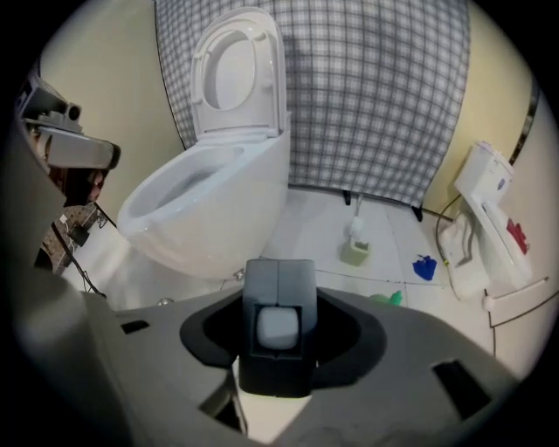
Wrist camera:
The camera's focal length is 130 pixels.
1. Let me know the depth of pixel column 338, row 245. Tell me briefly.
Its depth is about 0.585 meters.
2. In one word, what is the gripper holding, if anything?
Nothing
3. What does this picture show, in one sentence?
It shows a gripper's view of a white toilet with its lid up, standing on a white tiled floor in front of a checked curtain.
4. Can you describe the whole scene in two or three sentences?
A wide-angle view shows a bathroom-like space with a white toilet, its lid and seat raised, in front of a grey and white checked curtain. A brush in a pale green holder and a crumpled blue item are on the white tiled floor, and another white fixture with something red on it is at the right. Grey and black parts of the gripper fill the bottom of the view.
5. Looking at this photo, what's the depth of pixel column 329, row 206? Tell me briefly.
0.761 meters.
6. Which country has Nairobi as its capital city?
Nairobi is the capital of Kenya.
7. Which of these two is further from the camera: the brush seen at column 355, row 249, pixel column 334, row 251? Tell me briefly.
Looks like pixel column 334, row 251.
